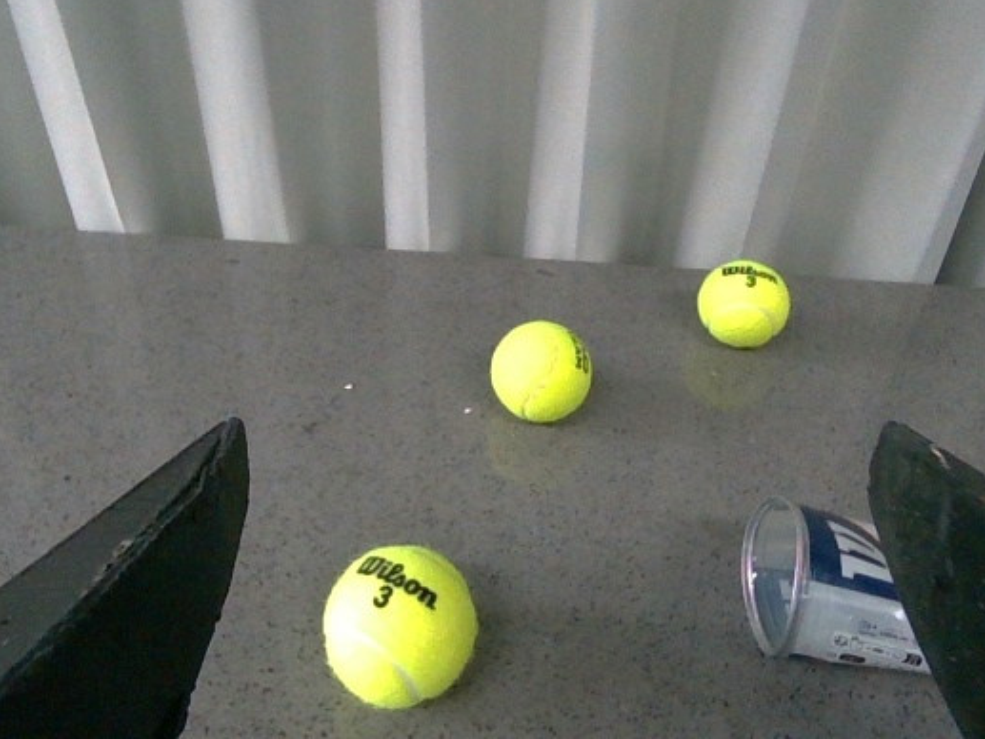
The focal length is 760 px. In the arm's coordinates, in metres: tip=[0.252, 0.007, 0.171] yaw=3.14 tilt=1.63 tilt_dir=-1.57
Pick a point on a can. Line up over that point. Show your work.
Can: at (820, 597)
Going straight down, the gripper lands: below the picture
Error right in the picture ≈ 0.143 m
Error up in the picture ≈ 0.153 m
Picture right, in the arm's axes = (cos(yaw), sin(yaw)) = (cos(3.14), sin(3.14)) = (-1.000, 0.002)
Picture up, in the arm's axes = (-sin(yaw), cos(yaw)) = (-0.002, -1.000)
Move = error right × picture right + error up × picture up = 0.143 × (-1.000, 0.002) + 0.153 × (-0.002, -1.000) = (-0.143, -0.153) m
Target = tip + move = (0.252, 0.007) + (-0.143, -0.153) = (0.109, -0.146) m
Length of the move = √((-0.143)² + (-0.153)²) = 0.209 m
Lined up before moving (within 0.02 m)? 0.209 ≥ 0.02, so no
